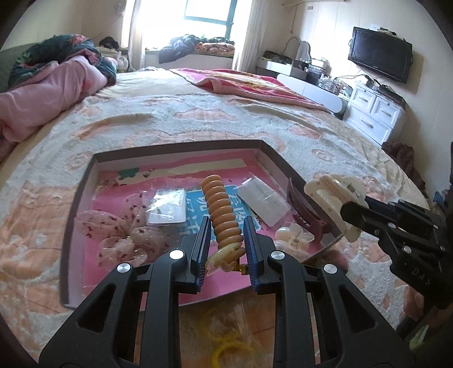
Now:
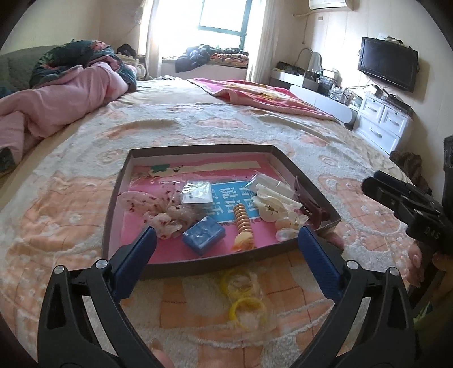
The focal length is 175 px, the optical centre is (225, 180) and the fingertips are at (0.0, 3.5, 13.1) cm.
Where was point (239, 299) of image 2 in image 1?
[222, 346]
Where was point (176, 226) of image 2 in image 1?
[140, 257]
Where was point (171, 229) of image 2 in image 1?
[134, 262]
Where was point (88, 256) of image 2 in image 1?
[55, 286]
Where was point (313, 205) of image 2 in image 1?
[311, 216]
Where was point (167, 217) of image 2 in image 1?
[128, 246]
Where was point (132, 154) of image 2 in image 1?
[96, 159]
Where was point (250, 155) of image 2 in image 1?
[235, 152]
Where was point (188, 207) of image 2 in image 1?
[155, 229]
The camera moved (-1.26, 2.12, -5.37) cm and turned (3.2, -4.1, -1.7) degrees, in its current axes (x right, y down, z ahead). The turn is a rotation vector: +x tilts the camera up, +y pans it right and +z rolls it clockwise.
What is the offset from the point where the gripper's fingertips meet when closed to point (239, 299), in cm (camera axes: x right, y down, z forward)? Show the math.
In image 1: (222, 346)
Lens distortion: too large to triangulate
Depth by eye ≈ 13.5 cm
Right of the camera ≈ 1.3 cm
Down from the camera ≈ 11.1 cm
From the fingertips = (right, down, depth) − fingertips = (1.3, 11.1, 13.5) − (0.0, 3.5, 13.1) = (1.3, 7.6, 0.4) cm
Is that point where the fingertips would close? no
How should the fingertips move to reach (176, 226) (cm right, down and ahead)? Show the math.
In image 1: (140, 257)
Lens distortion: too large to triangulate
Depth by eye ≈ 17.7 cm
Right of the camera ≈ -5.3 cm
Down from the camera ≈ 5.0 cm
From the fingertips = (right, down, depth) − fingertips = (-5.3, 5.0, 17.7) − (0.0, 3.5, 13.1) = (-5.3, 1.5, 4.6) cm
Is that point where the fingertips would close? no
